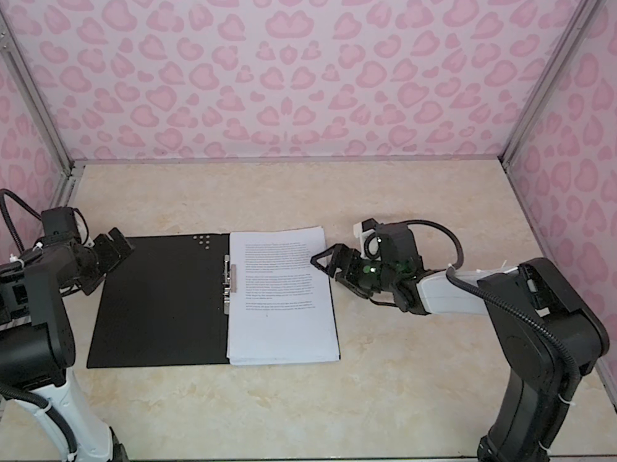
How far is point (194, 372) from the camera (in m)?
0.885
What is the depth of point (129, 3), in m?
0.947
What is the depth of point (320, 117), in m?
1.169
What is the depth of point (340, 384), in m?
0.865
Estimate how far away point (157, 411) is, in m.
0.837
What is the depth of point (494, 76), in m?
1.078
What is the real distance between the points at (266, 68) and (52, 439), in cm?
81.8
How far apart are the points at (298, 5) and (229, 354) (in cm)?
71.3
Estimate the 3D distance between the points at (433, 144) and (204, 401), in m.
0.856
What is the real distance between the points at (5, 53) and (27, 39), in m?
0.053
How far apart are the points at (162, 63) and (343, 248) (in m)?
0.577
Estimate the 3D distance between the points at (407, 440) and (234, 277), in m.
0.443
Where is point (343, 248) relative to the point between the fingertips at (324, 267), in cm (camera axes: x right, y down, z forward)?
2.6, -4.9, -8.3
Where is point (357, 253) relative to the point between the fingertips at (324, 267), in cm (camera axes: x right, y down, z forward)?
5.3, -4.0, -8.4
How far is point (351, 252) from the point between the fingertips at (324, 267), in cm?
11.0
